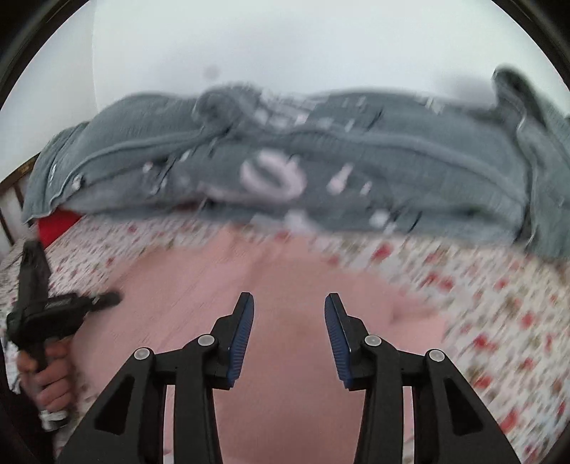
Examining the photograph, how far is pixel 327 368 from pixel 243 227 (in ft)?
0.833

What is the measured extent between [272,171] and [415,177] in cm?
20.2

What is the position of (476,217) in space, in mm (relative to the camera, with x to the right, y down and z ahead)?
(302, -41, 258)

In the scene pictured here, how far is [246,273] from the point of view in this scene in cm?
25.8

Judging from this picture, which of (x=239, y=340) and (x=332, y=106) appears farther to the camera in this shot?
(x=332, y=106)

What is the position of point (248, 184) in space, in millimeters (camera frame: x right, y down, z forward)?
(-59, -85, 309)

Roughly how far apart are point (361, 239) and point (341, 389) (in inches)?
8.05

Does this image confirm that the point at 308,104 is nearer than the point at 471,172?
No

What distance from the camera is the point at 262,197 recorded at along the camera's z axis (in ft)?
1.041

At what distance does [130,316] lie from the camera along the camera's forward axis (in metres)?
0.208

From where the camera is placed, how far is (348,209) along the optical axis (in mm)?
303

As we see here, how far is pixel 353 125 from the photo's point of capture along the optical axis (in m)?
0.282

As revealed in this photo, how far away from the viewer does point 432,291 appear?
213mm

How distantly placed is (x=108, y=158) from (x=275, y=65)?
491 millimetres

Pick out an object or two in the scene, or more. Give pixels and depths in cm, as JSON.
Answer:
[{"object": "sweater", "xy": [285, 271], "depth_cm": 25.8}]

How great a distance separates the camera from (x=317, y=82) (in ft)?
1.566

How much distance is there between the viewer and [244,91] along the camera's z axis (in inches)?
13.72

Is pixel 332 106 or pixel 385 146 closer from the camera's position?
pixel 385 146
